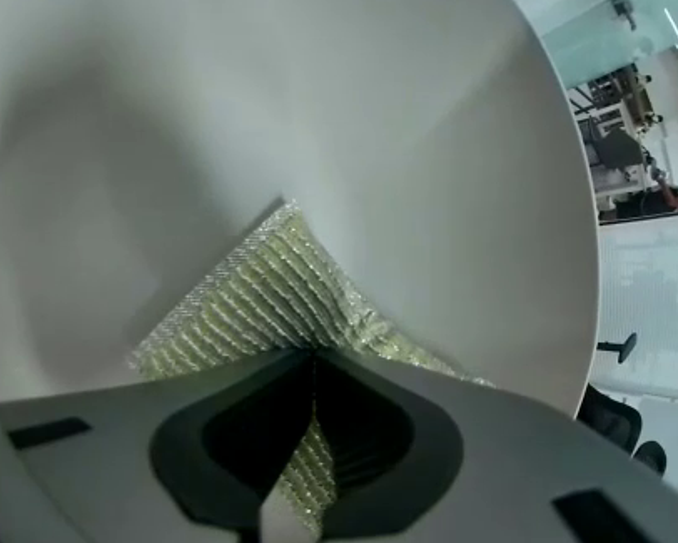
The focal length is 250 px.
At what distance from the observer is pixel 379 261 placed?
0.104 metres

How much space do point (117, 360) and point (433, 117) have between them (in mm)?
179

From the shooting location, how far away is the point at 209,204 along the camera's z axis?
88mm

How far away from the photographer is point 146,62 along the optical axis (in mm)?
68

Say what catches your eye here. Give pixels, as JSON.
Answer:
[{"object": "yellow-green mesh scrubber", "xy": [256, 301]}]

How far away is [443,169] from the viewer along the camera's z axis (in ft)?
0.323

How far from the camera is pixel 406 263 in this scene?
10.6cm

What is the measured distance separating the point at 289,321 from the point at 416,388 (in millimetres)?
66

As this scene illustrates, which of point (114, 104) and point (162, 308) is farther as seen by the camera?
point (162, 308)

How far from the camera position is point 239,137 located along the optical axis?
0.085 m

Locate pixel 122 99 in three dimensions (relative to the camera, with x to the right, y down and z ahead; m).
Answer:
(-0.093, -0.070, 0.069)

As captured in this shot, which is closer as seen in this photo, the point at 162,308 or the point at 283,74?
the point at 283,74

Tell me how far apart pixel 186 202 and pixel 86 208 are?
1.87 inches

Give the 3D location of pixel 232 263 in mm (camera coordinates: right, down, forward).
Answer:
(-48, -3, 110)

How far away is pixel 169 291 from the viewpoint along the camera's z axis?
3.81 inches

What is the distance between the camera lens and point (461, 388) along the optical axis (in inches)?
2.87
